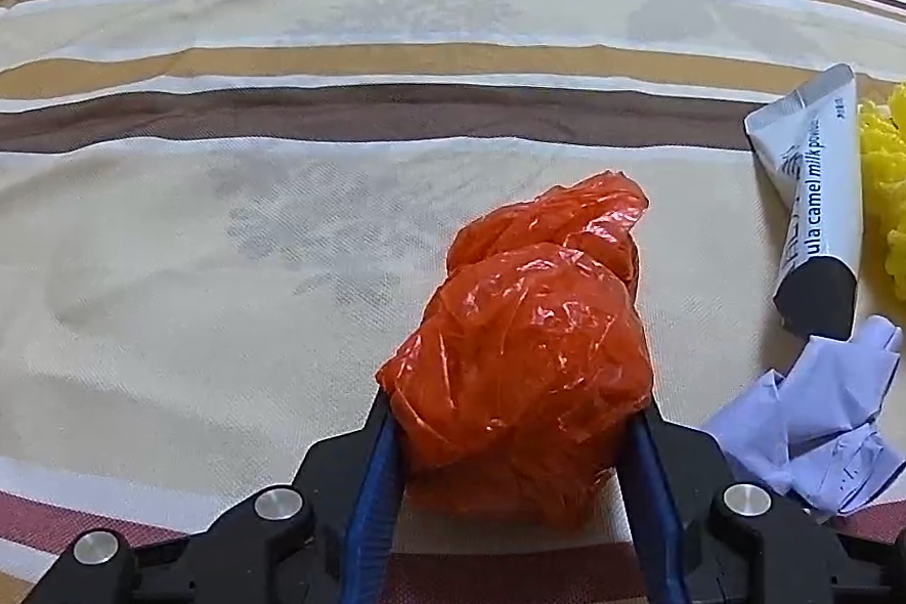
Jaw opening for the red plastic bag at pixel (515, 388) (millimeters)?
42 mm
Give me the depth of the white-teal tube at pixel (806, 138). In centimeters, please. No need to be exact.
16 cm
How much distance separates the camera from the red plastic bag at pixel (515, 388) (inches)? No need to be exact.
4 in
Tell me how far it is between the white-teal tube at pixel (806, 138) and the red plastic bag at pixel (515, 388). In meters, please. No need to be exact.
0.12 m
